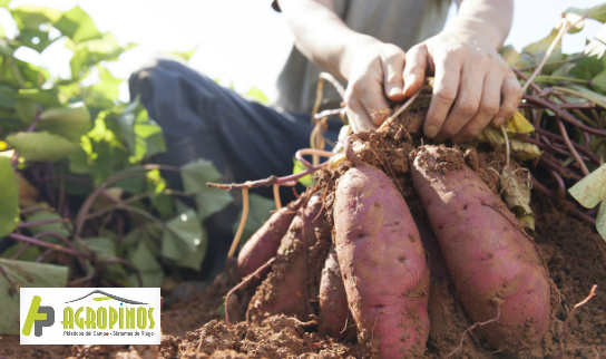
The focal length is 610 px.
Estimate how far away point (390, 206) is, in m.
0.50
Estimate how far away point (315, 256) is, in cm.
56.5
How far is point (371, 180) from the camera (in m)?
0.51
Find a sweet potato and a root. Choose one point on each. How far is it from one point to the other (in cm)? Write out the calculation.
Sweet potato: pixel (485, 251), depth ≈ 48.7 cm
Root: pixel (237, 234), depth ≈ 62.8 cm
Offset in the image plane ≈ 21.3 cm
Depth offset = 62.8 − 48.7 = 14.1 cm
Total distance = √(offset in the image plane² + depth offset²) = √(21.3² + 14.1²) = 25.5 cm
